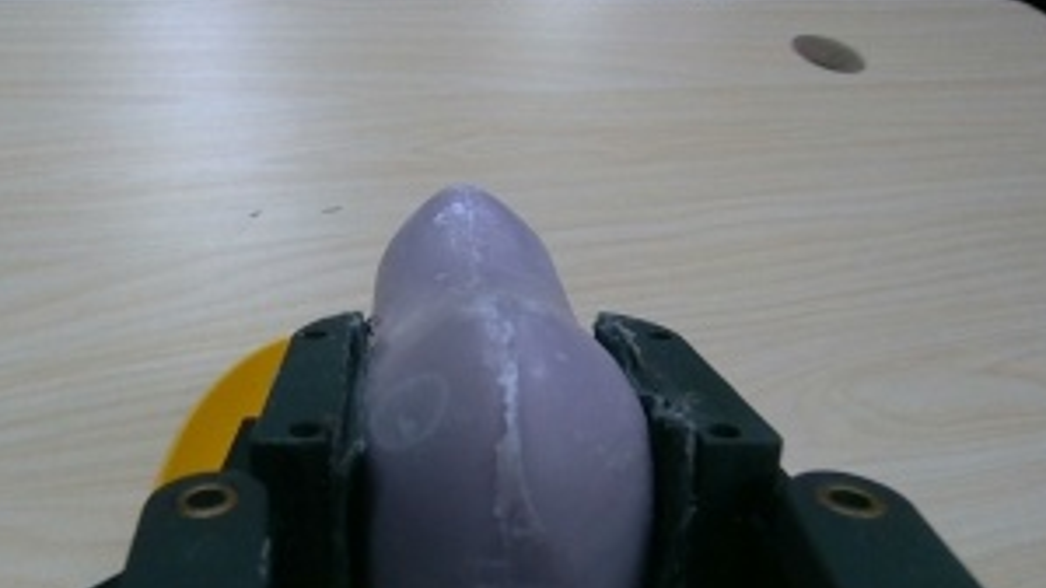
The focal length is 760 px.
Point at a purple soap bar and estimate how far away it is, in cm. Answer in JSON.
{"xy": [509, 460], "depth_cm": 7.0}
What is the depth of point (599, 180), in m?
0.38
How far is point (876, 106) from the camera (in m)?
0.47
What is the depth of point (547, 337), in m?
0.08
